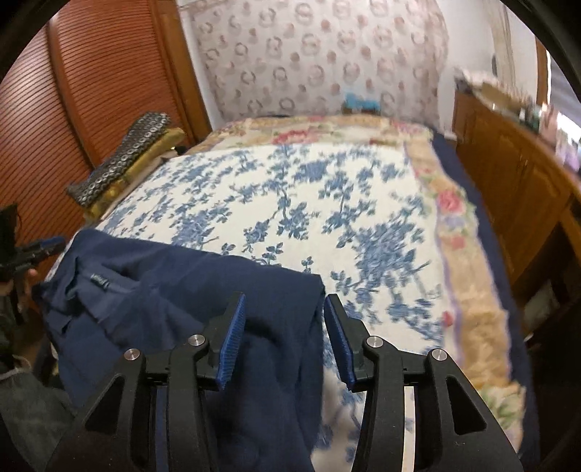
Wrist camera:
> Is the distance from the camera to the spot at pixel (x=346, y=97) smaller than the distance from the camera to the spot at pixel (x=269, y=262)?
no
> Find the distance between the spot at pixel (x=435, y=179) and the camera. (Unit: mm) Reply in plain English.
In this image, the depth of the spot at pixel (x=435, y=179) is roughly 684 mm.
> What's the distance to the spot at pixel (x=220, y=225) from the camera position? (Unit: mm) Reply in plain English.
Relative to the camera, the spot at pixel (x=220, y=225) sits at a depth of 269 mm.
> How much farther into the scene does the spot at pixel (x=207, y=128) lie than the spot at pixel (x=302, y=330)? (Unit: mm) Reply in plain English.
The depth of the spot at pixel (x=207, y=128) exceeds that of the spot at pixel (x=302, y=330) by 1953 mm.
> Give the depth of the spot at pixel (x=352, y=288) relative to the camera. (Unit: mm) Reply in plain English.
The camera is separated from the spot at pixel (x=352, y=288) by 181 mm.
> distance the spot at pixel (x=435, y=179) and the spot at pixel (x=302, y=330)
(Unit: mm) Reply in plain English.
The Euclidean distance from the spot at pixel (x=435, y=179) to the spot at pixel (x=302, y=330) measures 836 mm.
